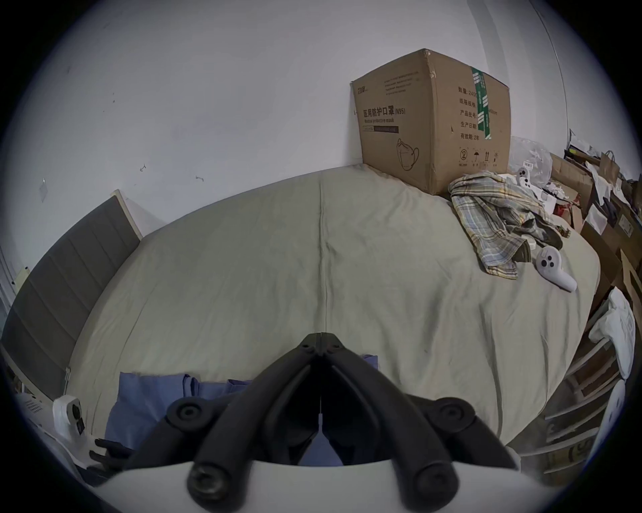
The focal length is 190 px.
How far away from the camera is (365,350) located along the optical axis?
0.714 feet

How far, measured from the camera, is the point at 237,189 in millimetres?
947

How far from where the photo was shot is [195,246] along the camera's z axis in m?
0.541

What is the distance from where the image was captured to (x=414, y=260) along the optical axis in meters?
0.328

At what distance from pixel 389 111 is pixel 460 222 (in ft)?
1.783

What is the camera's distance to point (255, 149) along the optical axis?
2.801 feet

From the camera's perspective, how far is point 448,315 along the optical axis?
227mm

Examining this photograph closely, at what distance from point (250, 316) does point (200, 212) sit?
851 millimetres

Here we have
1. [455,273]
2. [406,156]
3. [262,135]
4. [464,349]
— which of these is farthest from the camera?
[262,135]

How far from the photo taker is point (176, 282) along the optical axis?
1.324 feet

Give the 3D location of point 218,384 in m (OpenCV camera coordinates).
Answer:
(-0.138, 0.174, 0.195)

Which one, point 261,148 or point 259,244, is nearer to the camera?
point 259,244

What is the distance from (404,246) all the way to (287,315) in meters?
0.261

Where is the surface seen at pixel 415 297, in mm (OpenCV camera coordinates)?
(145, 63, 266)

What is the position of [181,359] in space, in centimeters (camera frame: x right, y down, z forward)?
(-23.5, 17.3, 23.1)

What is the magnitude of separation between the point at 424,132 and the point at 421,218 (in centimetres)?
31.5

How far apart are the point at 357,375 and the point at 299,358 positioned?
0.089 feet

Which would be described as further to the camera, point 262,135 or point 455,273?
point 262,135

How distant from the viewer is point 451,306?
237 millimetres

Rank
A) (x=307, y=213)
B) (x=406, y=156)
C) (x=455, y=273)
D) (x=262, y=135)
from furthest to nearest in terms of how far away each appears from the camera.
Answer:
1. (x=262, y=135)
2. (x=406, y=156)
3. (x=307, y=213)
4. (x=455, y=273)

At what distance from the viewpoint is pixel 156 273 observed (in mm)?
468

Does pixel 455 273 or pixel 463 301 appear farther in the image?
pixel 455 273

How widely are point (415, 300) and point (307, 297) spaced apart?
171 millimetres
